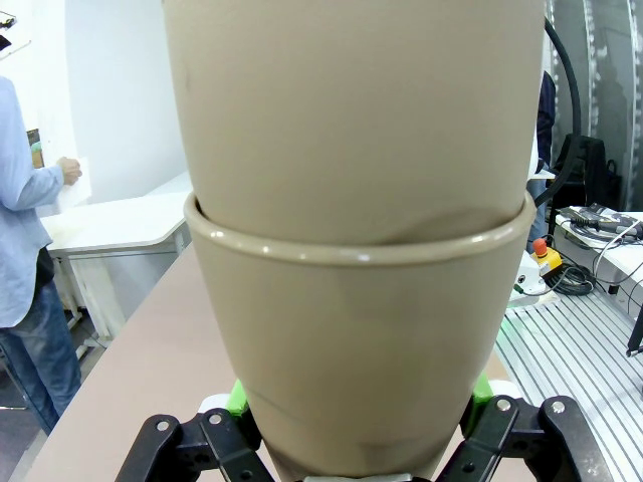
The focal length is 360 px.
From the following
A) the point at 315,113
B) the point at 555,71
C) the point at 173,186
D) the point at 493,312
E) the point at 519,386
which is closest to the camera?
the point at 315,113

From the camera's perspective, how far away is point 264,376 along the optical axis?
3.11 inches

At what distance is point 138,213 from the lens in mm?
1322

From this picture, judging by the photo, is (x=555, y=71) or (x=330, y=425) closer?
(x=330, y=425)

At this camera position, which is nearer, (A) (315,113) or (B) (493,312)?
(A) (315,113)

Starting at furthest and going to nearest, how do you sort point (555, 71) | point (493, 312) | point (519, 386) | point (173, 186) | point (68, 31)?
point (555, 71)
point (173, 186)
point (68, 31)
point (519, 386)
point (493, 312)

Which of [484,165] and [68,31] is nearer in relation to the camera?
[484,165]

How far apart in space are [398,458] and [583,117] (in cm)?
391.3

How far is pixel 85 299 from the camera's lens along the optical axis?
6.388ft

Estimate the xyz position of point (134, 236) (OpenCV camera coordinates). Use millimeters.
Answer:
(-615, -37, 1080)

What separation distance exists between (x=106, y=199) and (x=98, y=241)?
3.211ft

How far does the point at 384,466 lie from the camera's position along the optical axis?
89 millimetres

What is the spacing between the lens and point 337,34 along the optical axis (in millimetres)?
43

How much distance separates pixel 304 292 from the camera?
0.203 ft

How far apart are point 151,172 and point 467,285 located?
271.0 cm

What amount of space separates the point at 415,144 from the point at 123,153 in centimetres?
241.5

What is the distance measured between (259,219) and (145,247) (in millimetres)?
1138

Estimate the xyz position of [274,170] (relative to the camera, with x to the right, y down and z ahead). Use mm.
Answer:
(-7, -12, 55)

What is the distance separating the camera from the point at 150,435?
0.287 ft

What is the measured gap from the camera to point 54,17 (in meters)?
1.219

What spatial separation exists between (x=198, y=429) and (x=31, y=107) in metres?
2.130

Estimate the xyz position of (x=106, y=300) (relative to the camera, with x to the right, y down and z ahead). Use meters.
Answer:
(-1.304, 0.320, 1.922)

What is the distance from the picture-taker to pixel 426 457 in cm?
9.4
